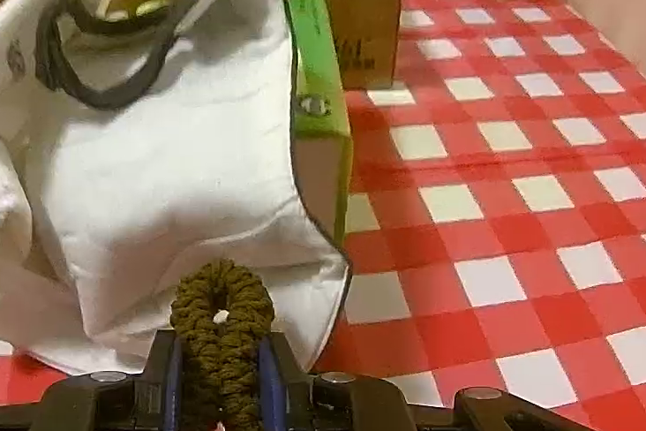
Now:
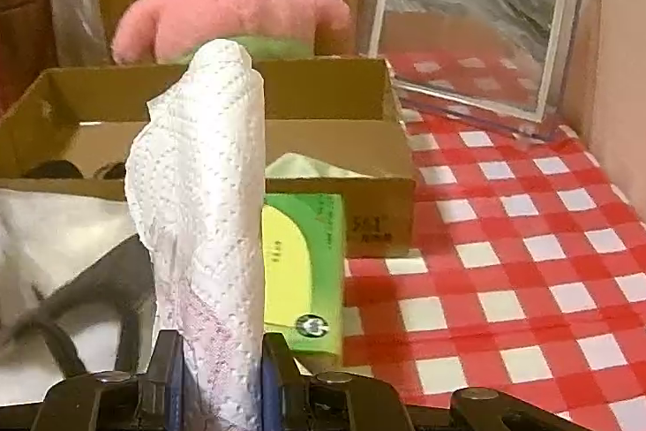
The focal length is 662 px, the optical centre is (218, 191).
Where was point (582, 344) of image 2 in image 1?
[598, 175]
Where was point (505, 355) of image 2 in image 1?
[516, 182]
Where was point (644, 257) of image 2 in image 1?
[645, 98]
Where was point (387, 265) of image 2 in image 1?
[370, 97]
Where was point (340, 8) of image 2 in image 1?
out of view
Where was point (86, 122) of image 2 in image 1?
out of view
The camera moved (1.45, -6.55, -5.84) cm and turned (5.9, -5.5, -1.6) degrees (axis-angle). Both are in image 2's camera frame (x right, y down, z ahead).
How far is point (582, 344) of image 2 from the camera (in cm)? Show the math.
Match in image 1: (598, 175)
Lens distortion: too large to triangulate
Depth by eye: about 35.8 cm
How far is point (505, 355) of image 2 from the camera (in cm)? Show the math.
Match in image 1: (516, 182)
Lens distortion: too large to triangulate
Depth by eye: about 36.2 cm
